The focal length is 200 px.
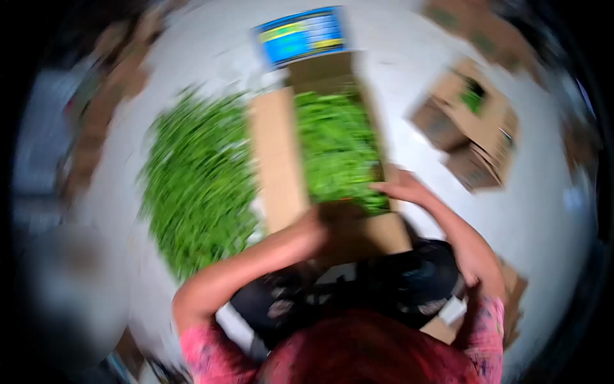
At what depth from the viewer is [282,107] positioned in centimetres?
42.9

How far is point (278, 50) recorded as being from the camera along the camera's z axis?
43.2 cm

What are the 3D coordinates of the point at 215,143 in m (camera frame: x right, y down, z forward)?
(-0.410, -0.211, 0.739)

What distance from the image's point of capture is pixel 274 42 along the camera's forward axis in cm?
41.6

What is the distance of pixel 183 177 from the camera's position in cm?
68.3

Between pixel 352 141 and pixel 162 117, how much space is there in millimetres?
1083

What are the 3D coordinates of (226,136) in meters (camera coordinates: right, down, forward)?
(-0.376, -0.250, 0.770)

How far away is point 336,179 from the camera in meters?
0.455

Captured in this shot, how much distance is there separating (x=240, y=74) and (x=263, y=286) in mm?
950

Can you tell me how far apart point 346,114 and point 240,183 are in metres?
0.480

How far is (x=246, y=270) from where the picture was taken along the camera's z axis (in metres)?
0.250

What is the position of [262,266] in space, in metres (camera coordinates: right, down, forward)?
(-0.070, 0.100, 0.254)

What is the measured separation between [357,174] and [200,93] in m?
0.922

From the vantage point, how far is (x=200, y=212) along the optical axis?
685 mm

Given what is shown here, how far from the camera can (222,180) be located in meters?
0.705

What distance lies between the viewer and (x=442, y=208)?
0.310 m
